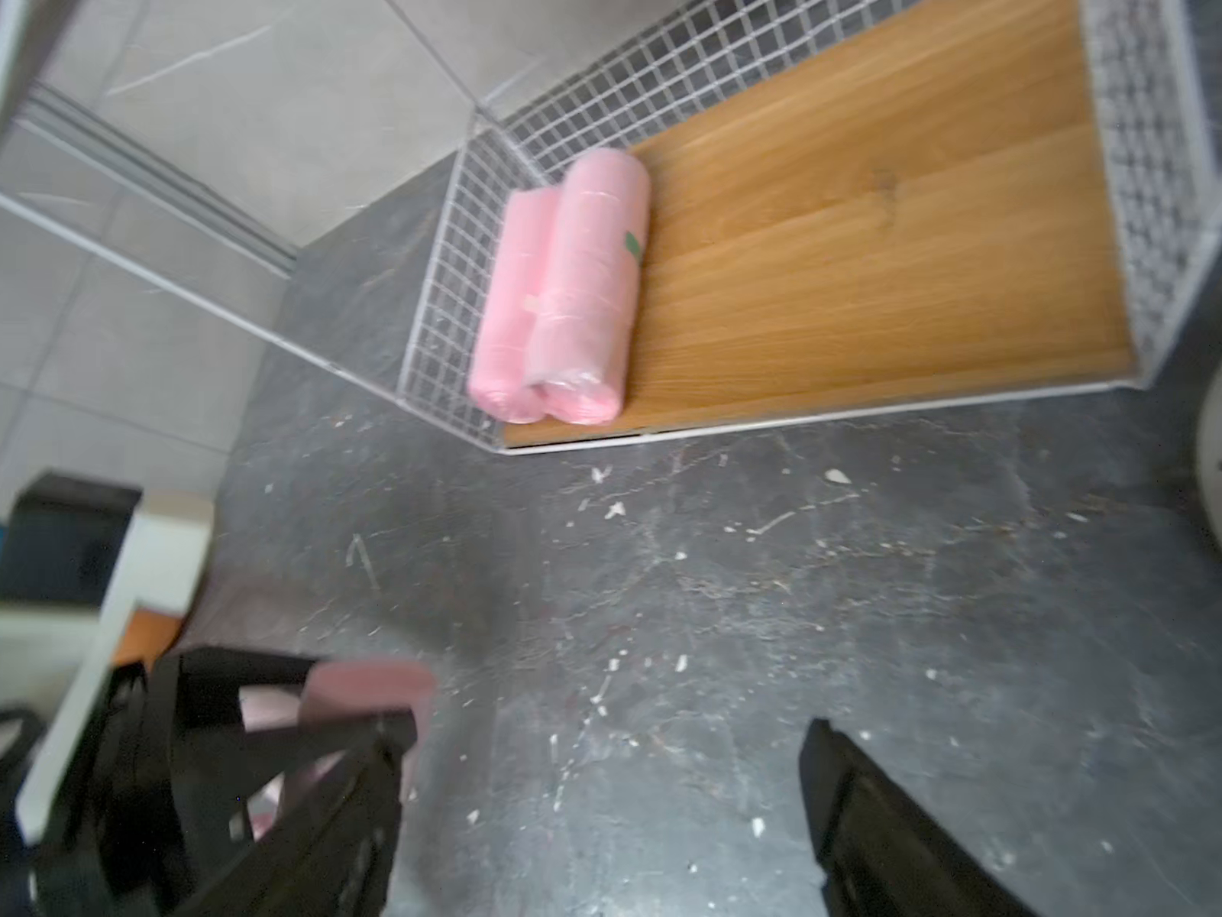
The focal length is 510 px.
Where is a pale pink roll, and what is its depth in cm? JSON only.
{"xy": [600, 227], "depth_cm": 26.5}
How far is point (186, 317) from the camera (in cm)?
68.8
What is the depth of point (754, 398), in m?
0.234
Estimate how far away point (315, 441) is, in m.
0.512
